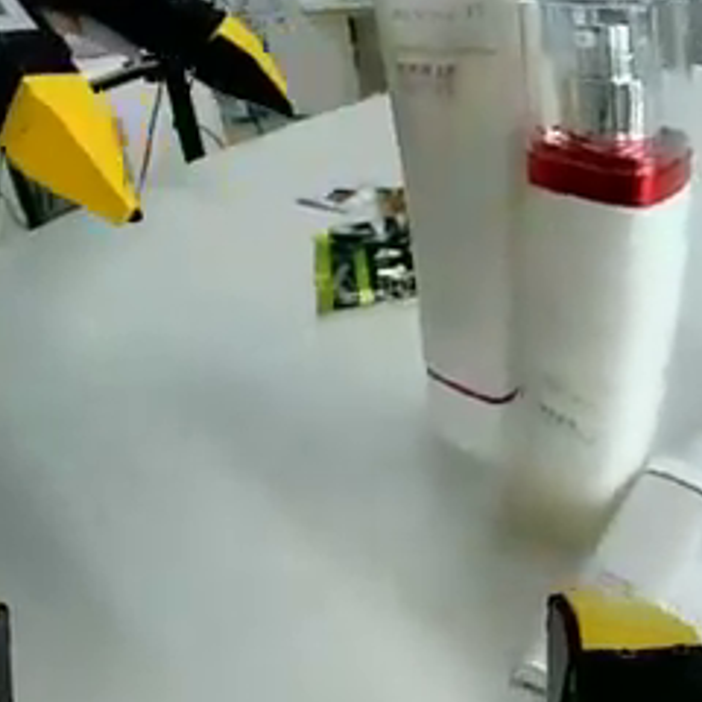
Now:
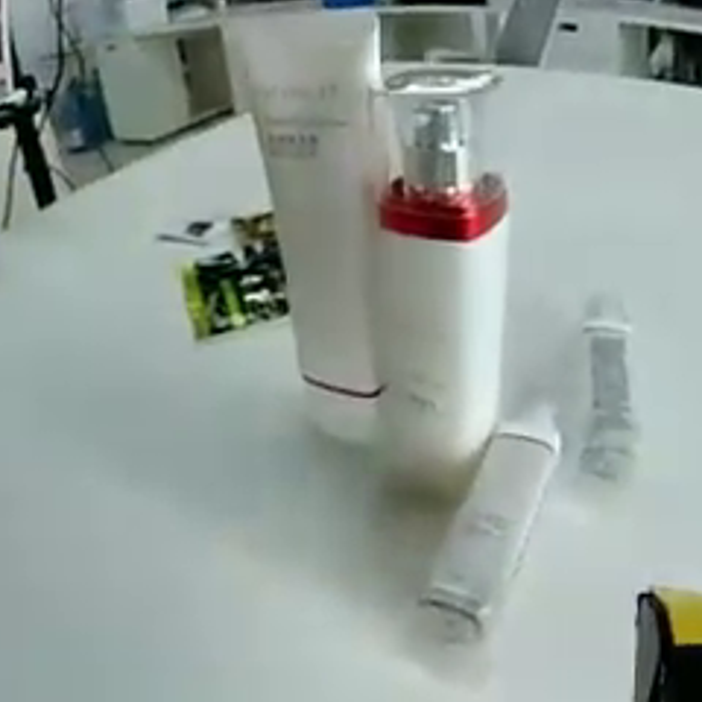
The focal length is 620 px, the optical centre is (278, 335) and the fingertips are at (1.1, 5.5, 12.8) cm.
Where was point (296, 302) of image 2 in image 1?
[424, 277]
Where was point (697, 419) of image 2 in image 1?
out of view
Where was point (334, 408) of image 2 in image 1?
[459, 412]
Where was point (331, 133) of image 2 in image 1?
[474, 62]
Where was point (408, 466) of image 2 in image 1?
[537, 498]
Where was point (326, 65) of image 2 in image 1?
out of view
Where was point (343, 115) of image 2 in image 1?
[489, 40]
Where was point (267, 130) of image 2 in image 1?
[397, 60]
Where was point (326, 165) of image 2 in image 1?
[465, 103]
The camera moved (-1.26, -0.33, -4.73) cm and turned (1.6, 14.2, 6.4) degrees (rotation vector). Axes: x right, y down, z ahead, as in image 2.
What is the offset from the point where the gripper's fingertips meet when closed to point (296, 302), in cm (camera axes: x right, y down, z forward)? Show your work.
Match in image 1: (424, 277)
Lens distortion: small
Corrected for the turn = (424, 277) rotated by (-1.6, -14.2, -6.4) degrees = (262, 289)
Parallax in x = 262 - 296 = -34 px
Pixels from centre = 262 - 278 = -16 px
Depth = (focal length × move right - pixels from centre × move ahead) / parallax = (620 × (-1.26) - (-16) × (-4.73)) / (-34) = (-781.2 - 75.68) / (-34) = -856.88 / (-34) = 25.2 cm
Right of the camera = (x - centre x) × depth / focal length = (296 - 278) × 25.2 / 620 = 0.7 cm
Down from the camera = (y - centre y) × depth / focal length = (302 - 335) × 25.2 / 620 = -1.3 cm
Offset = (right, down, depth) - fingertips = (0.7, -1.3, 25.2) - (1.1, 5.5, 12.8) = (-0.4, -6.8, 12.4) cm
Between the fingers? no
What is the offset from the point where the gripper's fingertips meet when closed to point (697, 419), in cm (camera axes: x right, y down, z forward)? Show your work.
Match in image 1: out of view, so can't triangulate
Estimated depth ≈ 25.5 cm
Right of the camera ≈ 20.9 cm
Down from the camera ≈ 4.2 cm
Offset = (right, down, depth) - fingertips = (20.9, 4.2, 25.5) - (1.1, 5.5, 12.8) = (19.8, -1.3, 12.7) cm
Between the fingers? no
